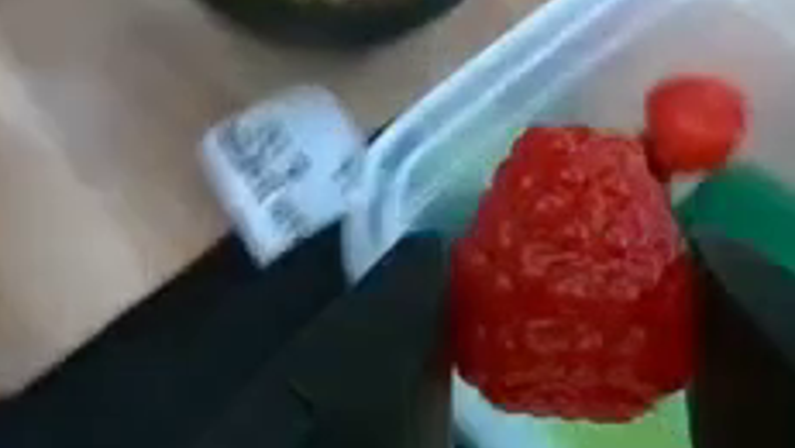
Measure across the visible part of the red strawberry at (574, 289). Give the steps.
Real size ~ 2.7 cm
Opposite edges: (574, 129), (574, 418)
Size in the image = 418 - 129 = 289 px
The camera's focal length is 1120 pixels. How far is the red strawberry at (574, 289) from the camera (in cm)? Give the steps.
Distance from the camera = focal length * real size / size in the image = 1120 * 2.7 / 289 = 10.5 cm
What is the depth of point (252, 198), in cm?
27.6
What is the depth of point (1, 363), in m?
0.261
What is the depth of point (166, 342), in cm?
25.2
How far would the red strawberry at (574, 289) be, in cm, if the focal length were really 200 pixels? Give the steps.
Distance from the camera = focal length * real size / size in the image = 200 * 2.7 / 289 = 1.9 cm
